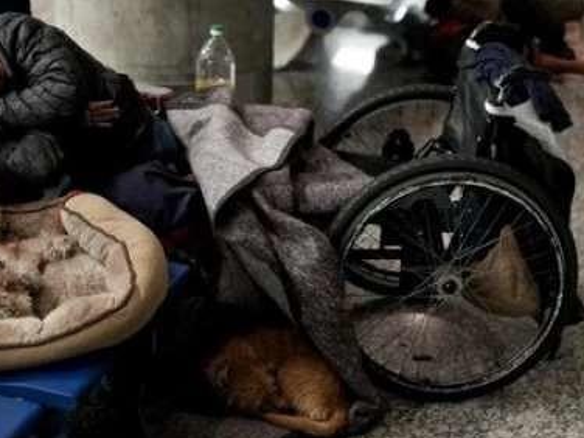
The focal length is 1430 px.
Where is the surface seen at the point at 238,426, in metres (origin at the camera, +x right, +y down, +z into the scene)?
(-0.12, 0.48, 3.36)

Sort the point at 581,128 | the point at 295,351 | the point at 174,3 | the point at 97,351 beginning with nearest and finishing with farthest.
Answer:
1. the point at 97,351
2. the point at 295,351
3. the point at 174,3
4. the point at 581,128

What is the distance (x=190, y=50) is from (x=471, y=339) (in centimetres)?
134

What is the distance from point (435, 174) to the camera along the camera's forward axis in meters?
3.36

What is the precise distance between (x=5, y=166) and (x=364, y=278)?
0.92 meters

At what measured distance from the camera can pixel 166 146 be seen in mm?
3625

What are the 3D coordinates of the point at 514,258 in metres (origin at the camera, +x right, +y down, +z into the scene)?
(0.55, 0.10, 3.50)

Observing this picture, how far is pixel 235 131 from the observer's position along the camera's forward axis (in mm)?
3625

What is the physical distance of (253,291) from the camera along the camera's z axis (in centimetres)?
346

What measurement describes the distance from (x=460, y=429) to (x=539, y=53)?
2899 mm

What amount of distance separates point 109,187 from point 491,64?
101 centimetres

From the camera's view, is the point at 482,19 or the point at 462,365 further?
the point at 482,19

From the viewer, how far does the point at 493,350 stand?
12.4ft

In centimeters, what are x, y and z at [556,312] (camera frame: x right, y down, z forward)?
(66, 23, 354)

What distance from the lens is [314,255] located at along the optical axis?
3374 mm

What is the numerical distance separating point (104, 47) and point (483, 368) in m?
1.62

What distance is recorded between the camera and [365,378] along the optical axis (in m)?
3.44

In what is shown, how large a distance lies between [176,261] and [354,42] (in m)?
3.13

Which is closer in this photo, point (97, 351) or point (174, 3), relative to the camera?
point (97, 351)

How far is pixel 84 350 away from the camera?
2.87 meters

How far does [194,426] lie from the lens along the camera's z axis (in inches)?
133

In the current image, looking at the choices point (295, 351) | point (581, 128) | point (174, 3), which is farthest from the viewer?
point (581, 128)
